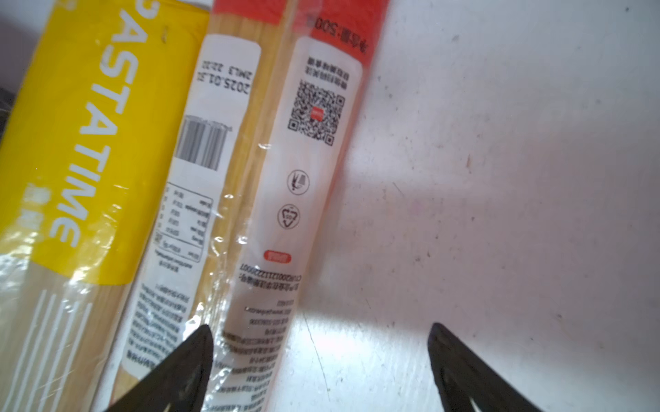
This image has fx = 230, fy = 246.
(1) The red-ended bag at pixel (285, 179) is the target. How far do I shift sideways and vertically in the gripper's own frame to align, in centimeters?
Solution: 1.3 to the left and 5.0 up
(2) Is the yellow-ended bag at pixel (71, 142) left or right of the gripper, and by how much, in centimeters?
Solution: 11.8 to the left
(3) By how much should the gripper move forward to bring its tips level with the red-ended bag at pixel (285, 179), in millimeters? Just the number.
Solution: 38
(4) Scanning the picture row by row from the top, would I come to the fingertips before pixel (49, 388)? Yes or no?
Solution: yes
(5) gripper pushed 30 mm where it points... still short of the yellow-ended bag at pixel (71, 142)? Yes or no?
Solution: yes
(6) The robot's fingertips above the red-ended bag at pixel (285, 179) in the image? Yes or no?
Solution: no
